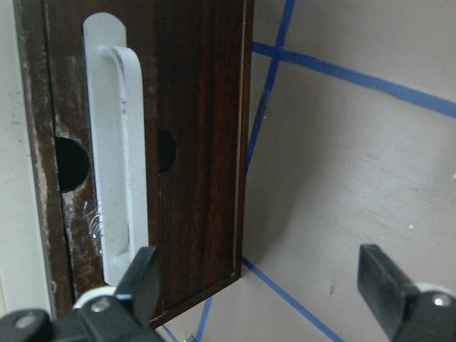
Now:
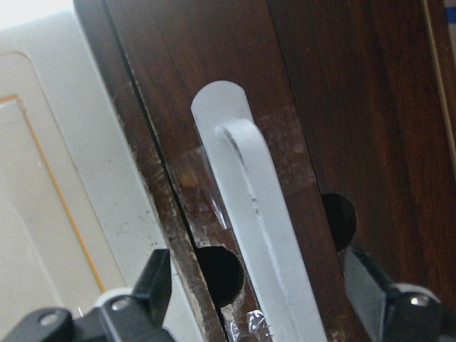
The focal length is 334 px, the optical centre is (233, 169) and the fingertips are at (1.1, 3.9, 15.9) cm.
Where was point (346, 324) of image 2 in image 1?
[154, 228]
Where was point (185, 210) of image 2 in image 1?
[56, 101]
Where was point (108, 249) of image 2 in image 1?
out of view
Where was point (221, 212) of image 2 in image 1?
[85, 114]
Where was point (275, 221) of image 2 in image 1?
[135, 122]
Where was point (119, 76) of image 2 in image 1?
out of view
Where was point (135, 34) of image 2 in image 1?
out of view
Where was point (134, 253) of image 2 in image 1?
out of view
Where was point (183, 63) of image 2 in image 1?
out of view
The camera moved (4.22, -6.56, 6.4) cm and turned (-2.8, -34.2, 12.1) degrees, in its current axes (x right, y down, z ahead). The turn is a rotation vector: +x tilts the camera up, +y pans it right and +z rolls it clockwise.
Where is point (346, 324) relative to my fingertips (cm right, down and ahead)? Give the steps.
Match in image 1: (154, 228)
Lens distortion: small
Corrected for the turn = (154, 228) rotated by (2.8, 34.2, -12.1) degrees = (372, 207)
Disparity in y = 207 - 324 = -117 px
Pixels from centre = 207 - 169 = 38 px
Depth = (focal length * move down - pixels from centre * move ahead) / disparity = (334 * (-6.56) - 38 * 6.4) / (-117) = (-2191.04 - 243.2) / (-117) = -2434.24 / (-117) = 20.8 cm
Right of the camera = (x - centre x) * depth / focal length = (346 - 233) * 20.8 / 334 = 7.0 cm
Down from the camera = (y - centre y) * depth / focal length = (324 - 169) * 20.8 / 334 = 9.7 cm
From the fingertips = (right, down, depth) - fingertips = (7.0, 9.7, 20.8) - (1.1, 3.9, 15.9) = (5.9, 5.8, 4.9) cm
Between the fingers? no
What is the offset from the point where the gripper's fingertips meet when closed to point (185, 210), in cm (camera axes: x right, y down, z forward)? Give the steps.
Match in image 1: (56, 101)
Lens distortion: small
Corrected for the turn = (56, 101) rotated by (2.8, 34.2, -12.1) degrees = (257, 107)
Disparity in y = 107 - 210 = -103 px
Pixels from centre = 107 - 169 = -62 px
Depth = (focal length * move down - pixels from centre * move ahead) / disparity = (334 * (-6.56) - (-62) * 6.4) / (-103) = (-2191.04 - (-396.8)) / (-103) = -1794.24 / (-103) = 17.4 cm
Right of the camera = (x - centre x) * depth / focal length = (185 - 233) * 17.4 / 334 = -2.5 cm
Down from the camera = (y - centre y) * depth / focal length = (210 - 169) * 17.4 / 334 = 2.1 cm
From the fingertips = (right, down, depth) - fingertips = (-2.5, 2.1, 17.4) - (1.1, 3.9, 15.9) = (-3.6, -1.8, 1.5) cm
Between the fingers? no
